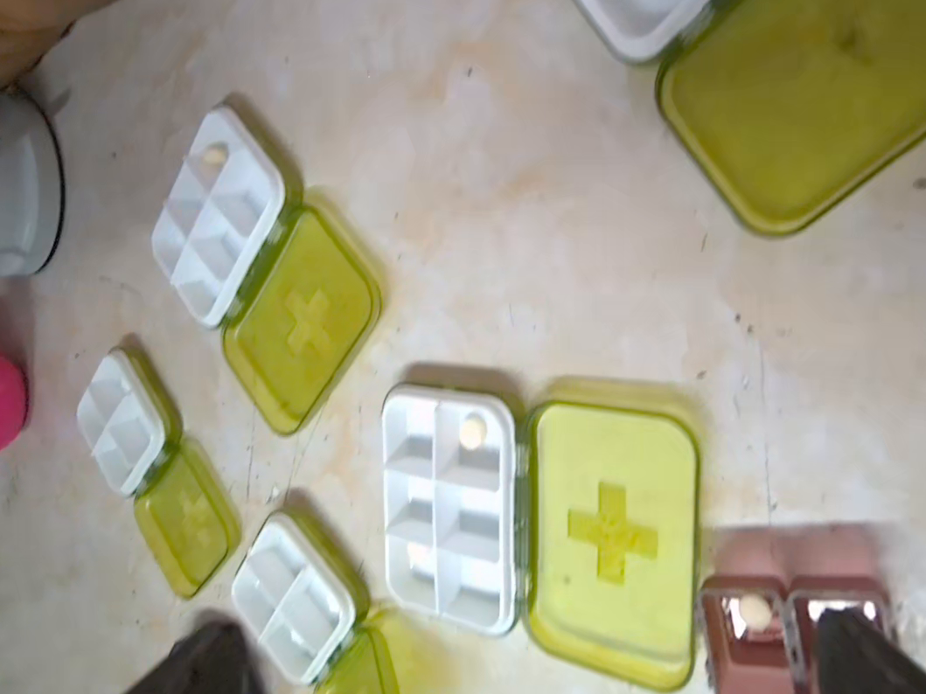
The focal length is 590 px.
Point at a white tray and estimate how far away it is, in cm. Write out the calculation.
Pixel: (450, 558)
Endpoints: (449, 391), (449, 619)
Apparent size = 619 - 391 = 228 px
True size ≈ 9.3 cm
Distance from the camera = focal length × true size / apparent size = 590 × 9.3 / 228 = 24.1 cm
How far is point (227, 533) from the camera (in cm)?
33.9
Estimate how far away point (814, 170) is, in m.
0.19
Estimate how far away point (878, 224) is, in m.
0.18
